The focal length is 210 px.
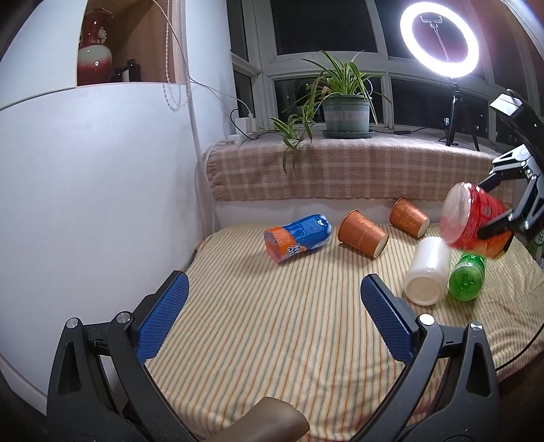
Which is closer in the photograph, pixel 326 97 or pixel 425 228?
pixel 425 228

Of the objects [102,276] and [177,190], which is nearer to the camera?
[102,276]

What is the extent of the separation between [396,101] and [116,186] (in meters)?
1.283

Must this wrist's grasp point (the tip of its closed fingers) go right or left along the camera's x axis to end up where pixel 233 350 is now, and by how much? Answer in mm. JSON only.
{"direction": "left", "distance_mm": 51}

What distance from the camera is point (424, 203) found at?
0.418 meters

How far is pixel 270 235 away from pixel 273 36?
114.2 cm

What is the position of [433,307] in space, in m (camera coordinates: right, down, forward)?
(0.242, 0.137, 0.226)

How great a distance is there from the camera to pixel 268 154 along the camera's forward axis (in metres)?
0.460

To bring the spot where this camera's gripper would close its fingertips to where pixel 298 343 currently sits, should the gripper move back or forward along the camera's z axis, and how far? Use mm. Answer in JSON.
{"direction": "forward", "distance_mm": 101}

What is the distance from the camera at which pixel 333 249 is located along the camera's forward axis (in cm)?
40.5

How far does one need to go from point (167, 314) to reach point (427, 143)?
0.585 meters

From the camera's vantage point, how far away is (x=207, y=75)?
1.591ft

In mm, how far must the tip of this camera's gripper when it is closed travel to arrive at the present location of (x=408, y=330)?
89

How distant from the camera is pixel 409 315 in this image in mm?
66

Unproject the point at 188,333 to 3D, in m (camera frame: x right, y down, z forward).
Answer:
(-0.123, 0.170, 0.252)

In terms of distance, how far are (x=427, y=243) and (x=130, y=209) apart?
0.499 meters

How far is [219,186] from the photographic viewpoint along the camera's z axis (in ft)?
1.716

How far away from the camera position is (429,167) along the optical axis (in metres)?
0.378

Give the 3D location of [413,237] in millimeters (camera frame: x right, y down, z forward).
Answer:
(310, 47, 389)

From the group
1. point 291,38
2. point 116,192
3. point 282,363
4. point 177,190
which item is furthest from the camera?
point 291,38

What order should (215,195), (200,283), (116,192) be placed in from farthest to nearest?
1. (215,195)
2. (200,283)
3. (116,192)

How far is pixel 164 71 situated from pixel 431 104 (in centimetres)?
132.8

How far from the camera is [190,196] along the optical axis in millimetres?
481

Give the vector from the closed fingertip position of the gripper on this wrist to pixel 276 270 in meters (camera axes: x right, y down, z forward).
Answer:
(0.007, 0.062, 0.238)

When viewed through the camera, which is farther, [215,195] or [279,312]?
[215,195]

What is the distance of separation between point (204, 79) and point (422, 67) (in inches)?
46.22

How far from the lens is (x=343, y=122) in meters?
0.477
